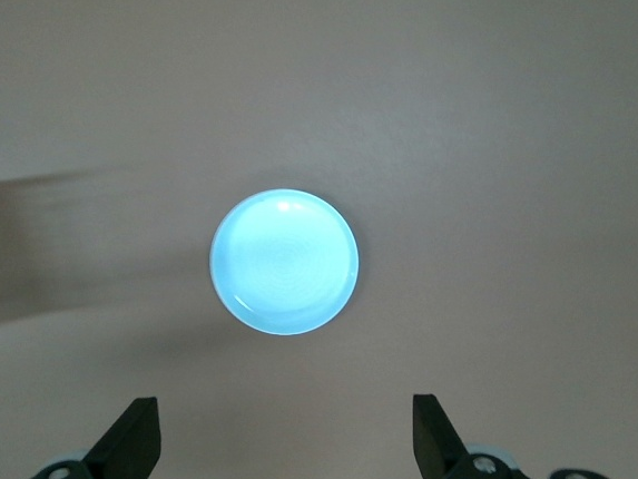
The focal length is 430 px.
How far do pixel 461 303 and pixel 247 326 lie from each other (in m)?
0.28

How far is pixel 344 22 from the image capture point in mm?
530

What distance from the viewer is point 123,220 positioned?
54.5 centimetres

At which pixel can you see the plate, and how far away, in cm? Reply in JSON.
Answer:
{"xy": [284, 263], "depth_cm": 55.7}

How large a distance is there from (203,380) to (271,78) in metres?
0.40

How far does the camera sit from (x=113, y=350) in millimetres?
562

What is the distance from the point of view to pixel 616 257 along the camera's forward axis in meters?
0.57

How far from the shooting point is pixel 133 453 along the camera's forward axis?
126mm

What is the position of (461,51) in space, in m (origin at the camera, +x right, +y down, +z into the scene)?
(0.177, -0.233, 0.538)

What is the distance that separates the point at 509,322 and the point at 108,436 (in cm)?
55.7

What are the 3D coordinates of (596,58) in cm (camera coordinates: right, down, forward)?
(34.9, -22.8, 54.4)

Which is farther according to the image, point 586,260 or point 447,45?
point 586,260

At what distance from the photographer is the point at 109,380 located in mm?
566

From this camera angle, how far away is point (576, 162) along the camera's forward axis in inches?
21.93

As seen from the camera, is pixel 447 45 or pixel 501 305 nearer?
pixel 447 45

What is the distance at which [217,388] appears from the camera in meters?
0.57

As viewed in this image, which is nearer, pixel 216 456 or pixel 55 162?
pixel 55 162

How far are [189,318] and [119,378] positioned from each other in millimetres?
127
